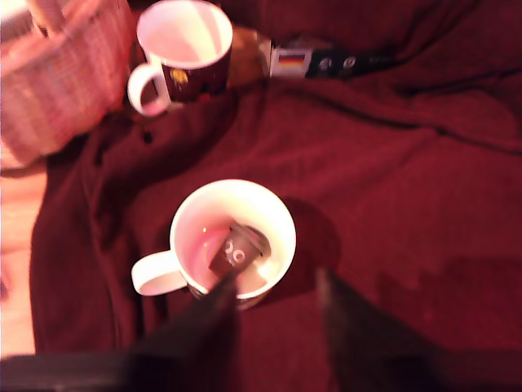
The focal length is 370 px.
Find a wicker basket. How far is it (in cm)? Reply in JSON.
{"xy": [66, 69], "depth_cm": 27.8}
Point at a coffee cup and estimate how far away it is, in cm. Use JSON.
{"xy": [183, 34], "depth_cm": 35.8}
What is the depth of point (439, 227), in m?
0.35
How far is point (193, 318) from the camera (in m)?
0.09
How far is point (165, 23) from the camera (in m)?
0.35
